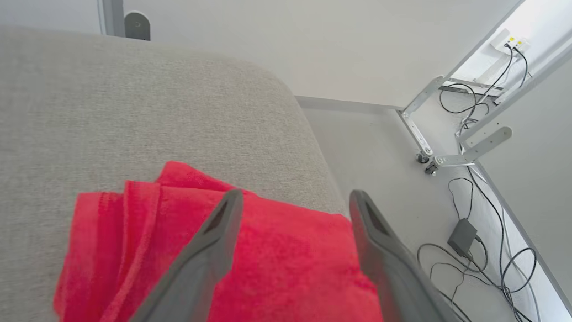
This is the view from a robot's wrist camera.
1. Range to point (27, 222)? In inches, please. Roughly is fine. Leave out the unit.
6
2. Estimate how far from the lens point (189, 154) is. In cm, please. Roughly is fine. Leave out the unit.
24
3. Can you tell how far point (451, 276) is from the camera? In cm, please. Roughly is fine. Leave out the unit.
69
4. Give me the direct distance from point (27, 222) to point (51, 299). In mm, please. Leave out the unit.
51
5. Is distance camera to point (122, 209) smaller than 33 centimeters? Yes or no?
yes
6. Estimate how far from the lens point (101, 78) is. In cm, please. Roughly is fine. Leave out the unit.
26
